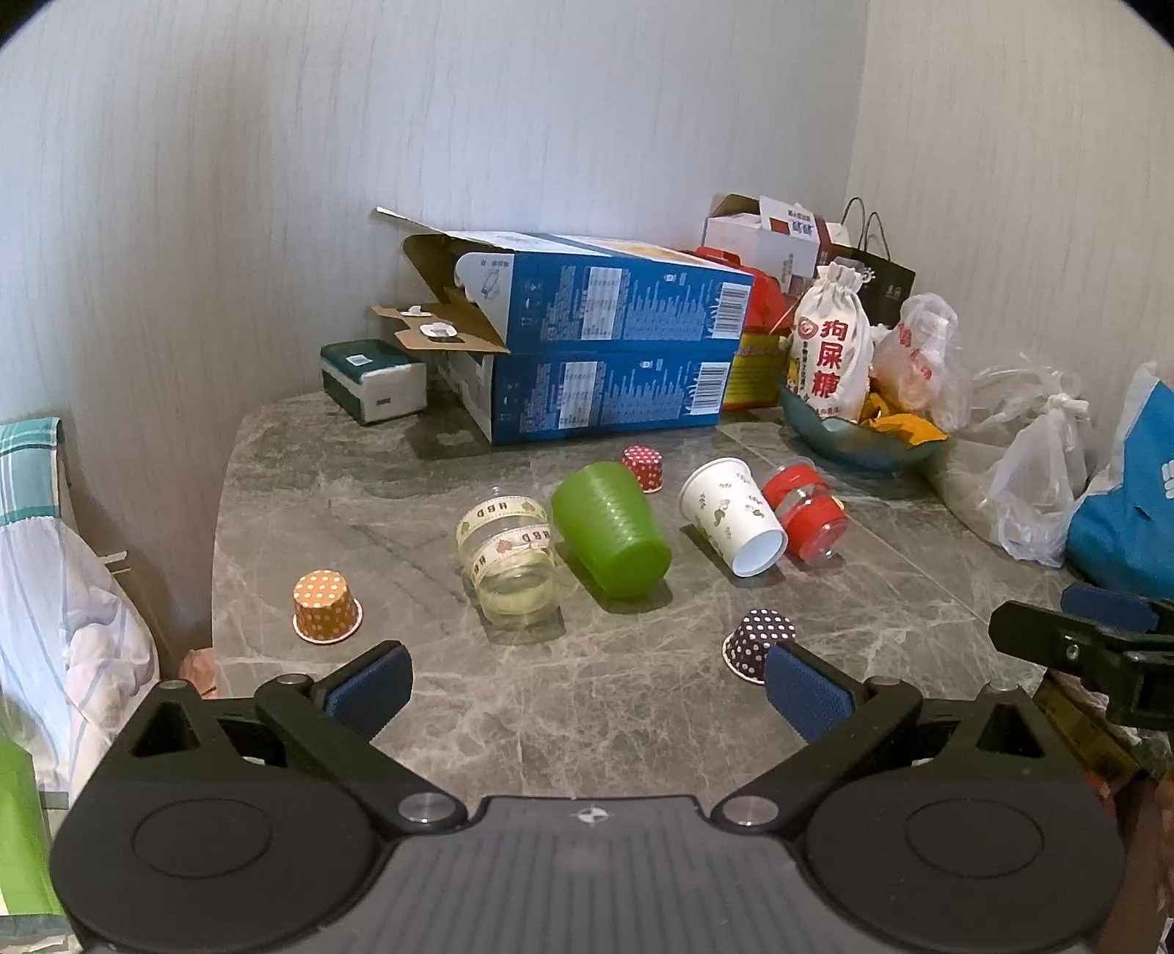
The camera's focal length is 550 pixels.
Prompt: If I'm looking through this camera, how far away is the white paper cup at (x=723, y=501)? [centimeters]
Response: 42 cm or so.

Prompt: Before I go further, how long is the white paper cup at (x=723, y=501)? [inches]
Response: It measures roughly 4 in.

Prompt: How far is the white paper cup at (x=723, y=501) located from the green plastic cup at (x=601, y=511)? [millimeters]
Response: I get 106 mm.

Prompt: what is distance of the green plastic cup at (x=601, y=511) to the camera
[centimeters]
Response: The green plastic cup at (x=601, y=511) sits about 38 cm away.

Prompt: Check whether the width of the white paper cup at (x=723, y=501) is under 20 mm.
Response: No

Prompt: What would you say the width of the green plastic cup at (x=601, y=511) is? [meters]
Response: It measures about 0.06 m.

